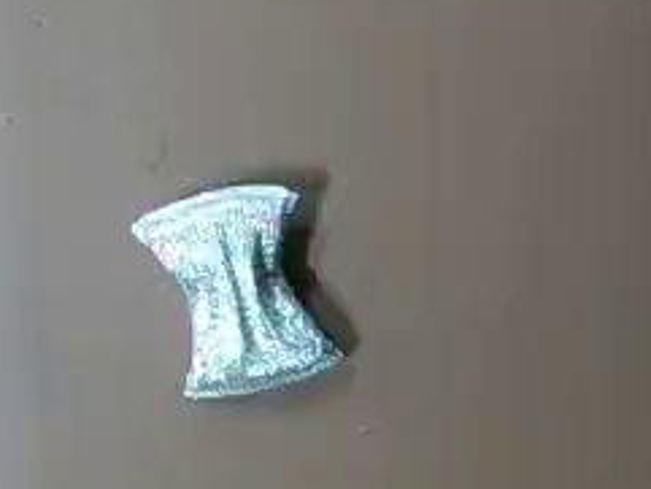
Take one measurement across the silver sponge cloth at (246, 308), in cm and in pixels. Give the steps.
Actual span ≈ 12.1 cm
Edges: (209, 192), (272, 390)
Apparent span = sqrt((272 - 209)^2 + (390 - 192)^2) = 208 px
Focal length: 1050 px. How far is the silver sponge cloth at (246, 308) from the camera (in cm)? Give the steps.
Distance from the camera = focal length * actual span / apparent span = 1050 * 12.1 / 208 = 61.1 cm
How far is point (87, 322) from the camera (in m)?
0.627
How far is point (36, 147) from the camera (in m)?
0.608
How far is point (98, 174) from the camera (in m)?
0.611
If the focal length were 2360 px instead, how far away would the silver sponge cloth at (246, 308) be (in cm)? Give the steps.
Distance from the camera = focal length * actual span / apparent span = 2360 * 12.1 / 208 = 137.3 cm
